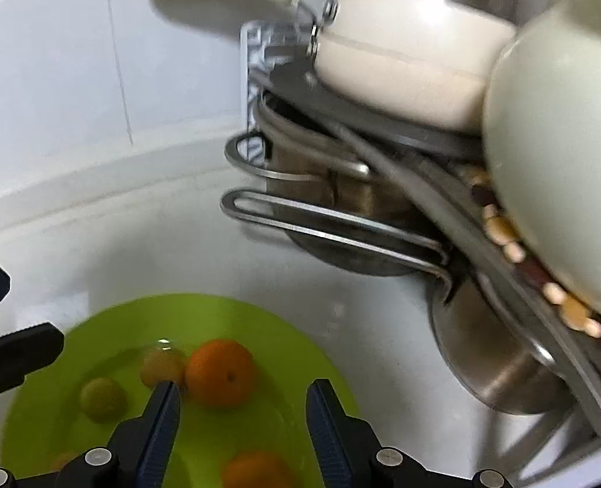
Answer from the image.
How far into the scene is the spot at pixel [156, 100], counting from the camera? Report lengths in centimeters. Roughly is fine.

33 cm or so.

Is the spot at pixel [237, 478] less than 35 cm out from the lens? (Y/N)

Y.

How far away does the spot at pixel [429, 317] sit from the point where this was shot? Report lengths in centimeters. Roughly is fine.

28 cm from the camera.

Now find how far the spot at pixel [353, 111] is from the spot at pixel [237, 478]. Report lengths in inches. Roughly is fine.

Around 9 in.

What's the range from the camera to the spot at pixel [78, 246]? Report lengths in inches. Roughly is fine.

Somewhere near 12 in.

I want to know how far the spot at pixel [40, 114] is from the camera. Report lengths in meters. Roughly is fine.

About 0.27 m.

